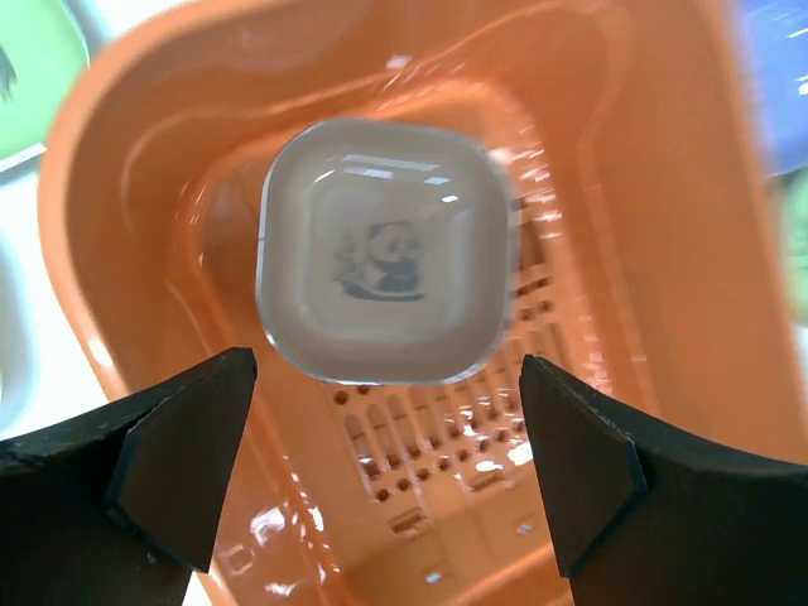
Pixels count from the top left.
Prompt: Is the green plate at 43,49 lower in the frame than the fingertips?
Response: No.

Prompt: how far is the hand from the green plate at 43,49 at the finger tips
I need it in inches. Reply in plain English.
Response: It's 11.3 inches.

